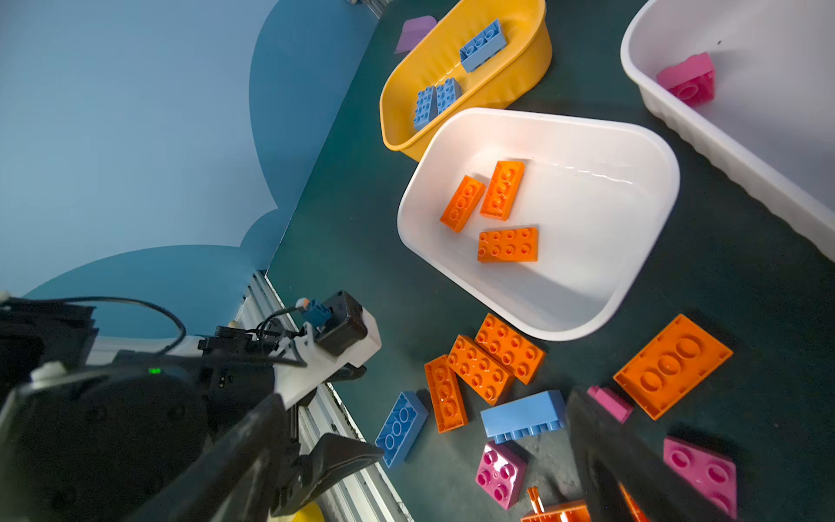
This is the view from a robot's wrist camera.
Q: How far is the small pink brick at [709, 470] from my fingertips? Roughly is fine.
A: 0.20 m away.
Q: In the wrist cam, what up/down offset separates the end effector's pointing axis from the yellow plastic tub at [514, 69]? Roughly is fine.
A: 0.10 m up.
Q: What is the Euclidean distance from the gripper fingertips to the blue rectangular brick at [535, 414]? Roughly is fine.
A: 0.18 m away.
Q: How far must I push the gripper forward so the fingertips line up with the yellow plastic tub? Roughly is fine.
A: 0.31 m along the approach axis.
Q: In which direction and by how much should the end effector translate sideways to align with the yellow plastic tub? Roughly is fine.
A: I'd say 0.11 m right.
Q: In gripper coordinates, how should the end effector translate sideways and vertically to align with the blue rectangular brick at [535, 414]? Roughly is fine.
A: You'd move 0.09 m right and 0.13 m down.
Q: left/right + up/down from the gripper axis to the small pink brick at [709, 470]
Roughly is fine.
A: It's 0.17 m right and 0.10 m down in the gripper's frame.
